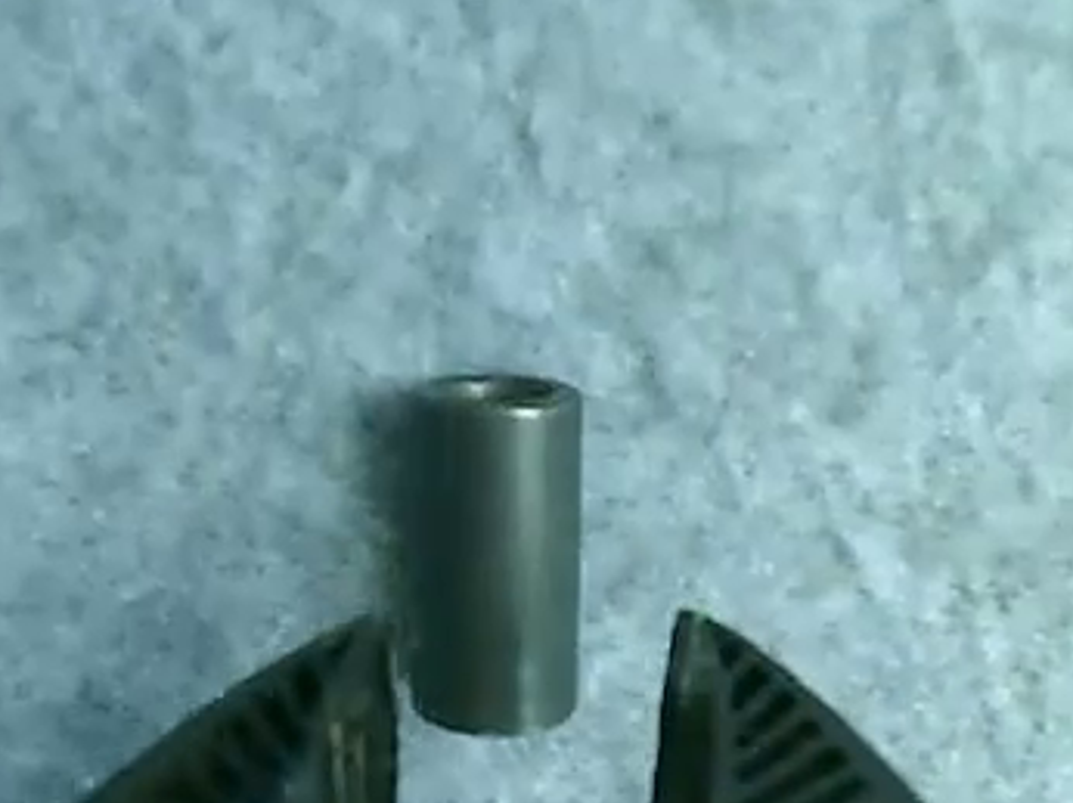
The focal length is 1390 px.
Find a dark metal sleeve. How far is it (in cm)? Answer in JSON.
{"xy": [494, 438], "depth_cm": 13.5}
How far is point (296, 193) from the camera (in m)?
0.14
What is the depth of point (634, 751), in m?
0.16
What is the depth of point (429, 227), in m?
0.14
